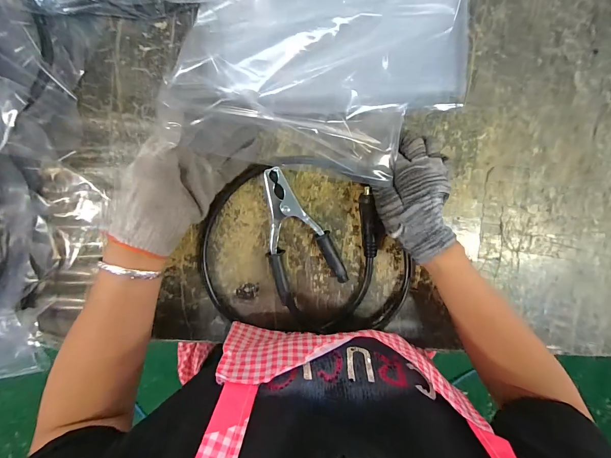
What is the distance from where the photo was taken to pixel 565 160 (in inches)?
14.18

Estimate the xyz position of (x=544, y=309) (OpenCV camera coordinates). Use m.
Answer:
(0.302, 0.102, 0.384)

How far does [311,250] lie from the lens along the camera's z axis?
0.356m

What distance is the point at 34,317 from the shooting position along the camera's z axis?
32.9cm

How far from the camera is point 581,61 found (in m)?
0.344

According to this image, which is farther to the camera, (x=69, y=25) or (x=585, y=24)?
(x=585, y=24)

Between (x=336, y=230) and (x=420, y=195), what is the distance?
103mm

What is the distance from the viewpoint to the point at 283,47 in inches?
11.32

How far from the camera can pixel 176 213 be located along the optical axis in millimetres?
287

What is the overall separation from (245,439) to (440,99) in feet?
1.218

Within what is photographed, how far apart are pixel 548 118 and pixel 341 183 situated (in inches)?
9.90

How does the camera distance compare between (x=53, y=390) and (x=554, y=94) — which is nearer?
(x=53, y=390)

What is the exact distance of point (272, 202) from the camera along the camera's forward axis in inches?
12.67

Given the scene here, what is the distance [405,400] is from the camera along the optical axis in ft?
0.802

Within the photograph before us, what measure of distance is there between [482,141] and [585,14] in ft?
0.578

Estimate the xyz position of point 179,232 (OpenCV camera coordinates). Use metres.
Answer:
(-0.122, 0.004, 0.297)

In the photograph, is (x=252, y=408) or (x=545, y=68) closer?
(x=252, y=408)

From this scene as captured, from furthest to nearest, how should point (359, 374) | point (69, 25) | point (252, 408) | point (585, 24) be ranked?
1. point (585, 24)
2. point (69, 25)
3. point (359, 374)
4. point (252, 408)

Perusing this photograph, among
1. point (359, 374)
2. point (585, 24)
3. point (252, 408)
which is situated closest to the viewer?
point (252, 408)

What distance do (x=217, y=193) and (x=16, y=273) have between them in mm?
212

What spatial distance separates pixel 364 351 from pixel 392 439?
3.10 inches

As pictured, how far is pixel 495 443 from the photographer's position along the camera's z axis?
0.726ft

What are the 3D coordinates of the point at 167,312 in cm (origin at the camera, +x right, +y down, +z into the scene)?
(-16.1, 9.8, 35.4)
